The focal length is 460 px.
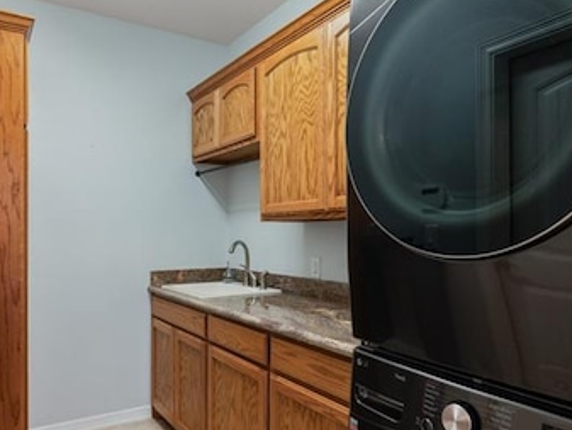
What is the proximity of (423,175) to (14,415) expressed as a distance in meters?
2.02

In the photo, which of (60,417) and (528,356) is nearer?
(528,356)

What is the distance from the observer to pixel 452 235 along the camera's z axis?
2.65 ft

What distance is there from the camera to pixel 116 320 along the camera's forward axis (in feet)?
9.14

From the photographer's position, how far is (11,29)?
195cm

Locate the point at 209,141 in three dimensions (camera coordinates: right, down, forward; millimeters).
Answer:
(-493, -457, 2863)

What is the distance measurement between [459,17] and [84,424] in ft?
9.35

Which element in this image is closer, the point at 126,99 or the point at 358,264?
the point at 358,264

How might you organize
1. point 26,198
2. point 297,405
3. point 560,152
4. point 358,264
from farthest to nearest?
point 26,198, point 297,405, point 358,264, point 560,152

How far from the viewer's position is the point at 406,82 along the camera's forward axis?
91 centimetres

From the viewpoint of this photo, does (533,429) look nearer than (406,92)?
Yes

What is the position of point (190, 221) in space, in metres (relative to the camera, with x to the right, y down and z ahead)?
(-0.67, 0.05, 3.12)

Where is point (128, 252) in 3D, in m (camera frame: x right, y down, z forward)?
(-1.03, 0.24, 2.86)

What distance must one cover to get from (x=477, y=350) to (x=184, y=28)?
288 cm

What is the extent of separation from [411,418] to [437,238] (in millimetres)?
339

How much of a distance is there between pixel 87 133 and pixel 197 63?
951 mm

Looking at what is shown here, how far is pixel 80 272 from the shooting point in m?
2.68

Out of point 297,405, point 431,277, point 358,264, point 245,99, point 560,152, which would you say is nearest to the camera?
point 560,152

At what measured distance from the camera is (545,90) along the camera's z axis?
719 millimetres

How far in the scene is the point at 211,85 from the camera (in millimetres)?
2840

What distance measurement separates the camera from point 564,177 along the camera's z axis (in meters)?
0.68

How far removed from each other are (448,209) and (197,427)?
1970 mm

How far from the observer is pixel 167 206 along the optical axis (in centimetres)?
304
